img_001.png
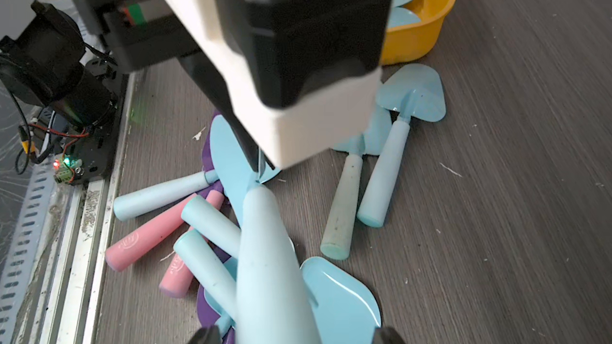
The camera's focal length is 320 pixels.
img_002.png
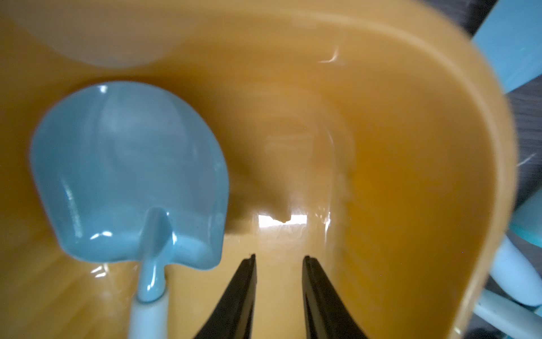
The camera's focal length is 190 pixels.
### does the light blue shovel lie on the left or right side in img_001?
right

